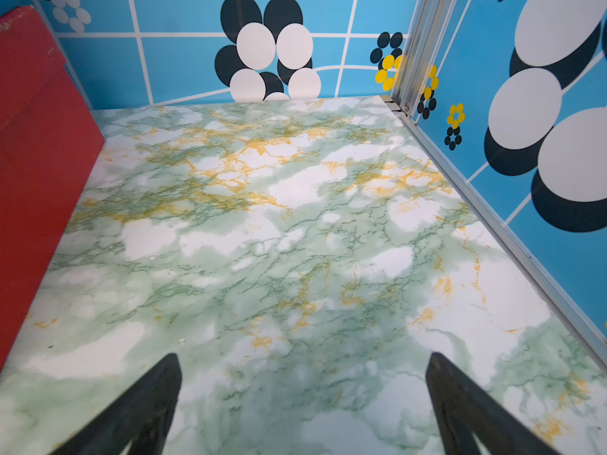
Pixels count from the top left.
I'd like to know the vertical offset, gripper frame, from my fingers' line to the red shoebox. (in cm)
up by 5.8

what's the forward distance to the red shoebox from the fingertips along the approach axis
(in cm)
11.0

Is the red shoebox on the gripper's right or left side?
left

